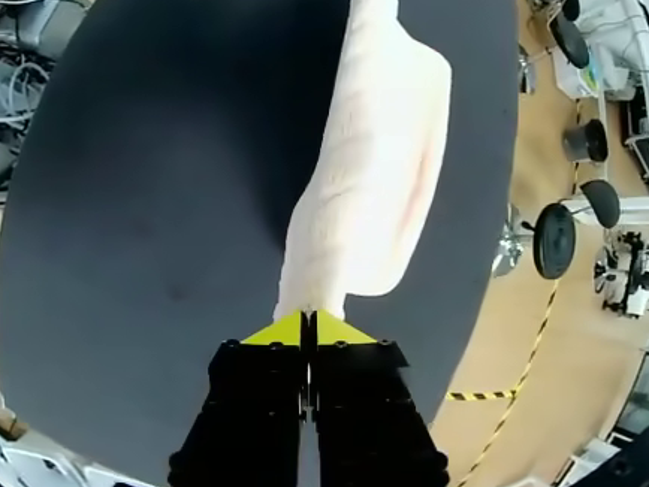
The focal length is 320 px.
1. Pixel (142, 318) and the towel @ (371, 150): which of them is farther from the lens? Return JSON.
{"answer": "pixel (142, 318)"}
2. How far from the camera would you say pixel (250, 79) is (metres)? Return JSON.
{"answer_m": 0.328}
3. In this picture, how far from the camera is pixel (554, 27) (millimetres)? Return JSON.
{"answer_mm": 898}
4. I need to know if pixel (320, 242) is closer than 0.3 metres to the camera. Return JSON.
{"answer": true}
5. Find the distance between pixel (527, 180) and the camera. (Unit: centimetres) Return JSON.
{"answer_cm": 140.3}
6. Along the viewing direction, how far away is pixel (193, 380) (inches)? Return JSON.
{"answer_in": 13.4}
